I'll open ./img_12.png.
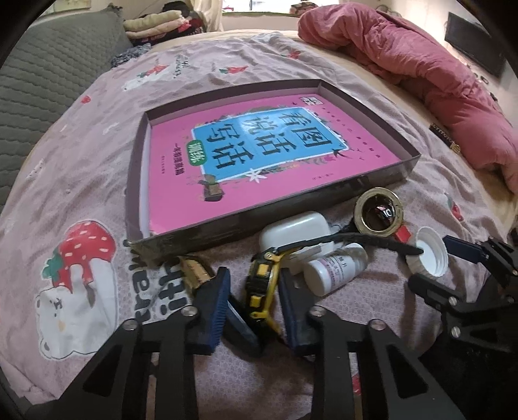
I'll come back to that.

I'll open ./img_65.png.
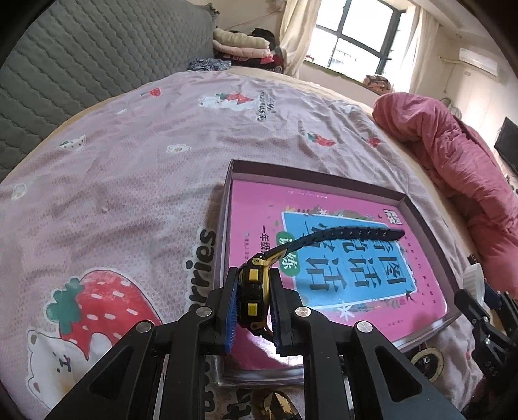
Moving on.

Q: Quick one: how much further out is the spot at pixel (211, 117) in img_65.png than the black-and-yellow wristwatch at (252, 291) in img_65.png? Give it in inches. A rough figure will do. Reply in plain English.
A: The depth of the spot at pixel (211, 117) in img_65.png minus the depth of the black-and-yellow wristwatch at (252, 291) in img_65.png comes out to 11 inches.
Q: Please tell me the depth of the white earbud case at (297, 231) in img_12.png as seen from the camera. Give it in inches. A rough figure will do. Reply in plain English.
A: Measured from the camera, the white earbud case at (297, 231) in img_12.png is 6 inches away.
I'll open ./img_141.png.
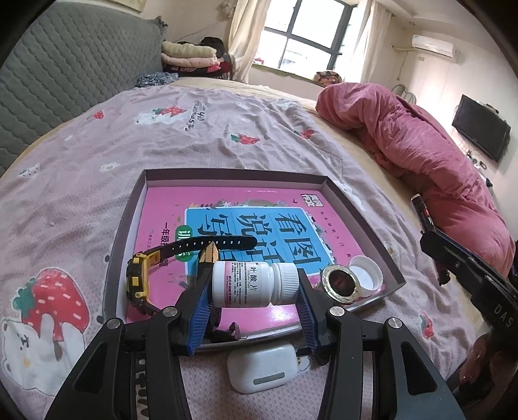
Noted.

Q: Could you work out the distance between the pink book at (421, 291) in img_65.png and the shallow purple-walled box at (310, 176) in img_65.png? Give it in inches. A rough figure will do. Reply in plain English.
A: The direct distance between the pink book at (421, 291) in img_65.png and the shallow purple-walled box at (310, 176) in img_65.png works out to 9 inches.
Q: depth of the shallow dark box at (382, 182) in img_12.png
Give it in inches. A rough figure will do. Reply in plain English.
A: The range from the camera to the shallow dark box at (382, 182) in img_12.png is 7 inches.
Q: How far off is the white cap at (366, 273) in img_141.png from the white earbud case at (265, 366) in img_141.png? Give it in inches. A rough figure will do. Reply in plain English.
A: The white cap at (366, 273) in img_141.png lies at a distance from the white earbud case at (265, 366) in img_141.png of about 7 inches.
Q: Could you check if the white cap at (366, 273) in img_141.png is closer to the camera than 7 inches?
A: no
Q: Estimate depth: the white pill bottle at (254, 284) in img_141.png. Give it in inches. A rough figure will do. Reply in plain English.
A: The picture puts the white pill bottle at (254, 284) in img_141.png at a depth of 4 inches.
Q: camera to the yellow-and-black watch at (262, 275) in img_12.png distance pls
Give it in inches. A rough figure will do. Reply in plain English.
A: Along the camera's viewing axis, the yellow-and-black watch at (262, 275) in img_12.png is 5 inches out.
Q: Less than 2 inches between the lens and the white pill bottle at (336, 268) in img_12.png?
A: no
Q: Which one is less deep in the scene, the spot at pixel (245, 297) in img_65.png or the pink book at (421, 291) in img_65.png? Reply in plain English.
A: Of the spot at pixel (245, 297) in img_65.png and the pink book at (421, 291) in img_65.png, the lower depth value goes to the spot at pixel (245, 297) in img_65.png.
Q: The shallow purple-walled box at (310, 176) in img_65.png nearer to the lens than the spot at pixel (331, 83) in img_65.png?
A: yes
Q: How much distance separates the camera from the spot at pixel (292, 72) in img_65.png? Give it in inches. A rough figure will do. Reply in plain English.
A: The distance from the camera to the spot at pixel (292, 72) in img_65.png is 73 inches.
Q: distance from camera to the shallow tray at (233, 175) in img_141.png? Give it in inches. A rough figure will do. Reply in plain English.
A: The distance from the camera to the shallow tray at (233, 175) in img_141.png comes out to 11 inches.
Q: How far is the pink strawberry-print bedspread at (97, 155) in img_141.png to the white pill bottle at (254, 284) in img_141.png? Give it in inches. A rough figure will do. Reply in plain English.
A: Measured in 3D, the distance from the pink strawberry-print bedspread at (97, 155) in img_141.png to the white pill bottle at (254, 284) in img_141.png is 15 inches.
